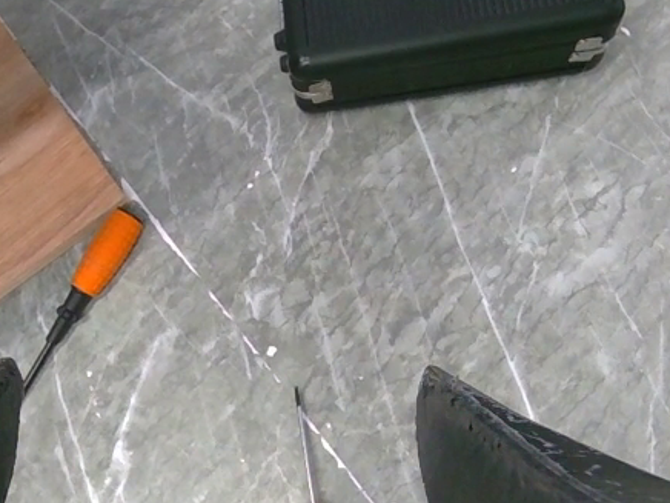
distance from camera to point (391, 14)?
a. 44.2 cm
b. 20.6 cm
a
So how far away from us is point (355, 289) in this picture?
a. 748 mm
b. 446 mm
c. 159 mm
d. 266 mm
b
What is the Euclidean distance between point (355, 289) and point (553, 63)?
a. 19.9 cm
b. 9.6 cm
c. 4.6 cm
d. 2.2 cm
a
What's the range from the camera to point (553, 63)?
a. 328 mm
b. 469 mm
b
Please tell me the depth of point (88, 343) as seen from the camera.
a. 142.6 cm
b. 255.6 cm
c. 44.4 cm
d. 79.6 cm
c
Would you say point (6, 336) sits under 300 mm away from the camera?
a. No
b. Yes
a
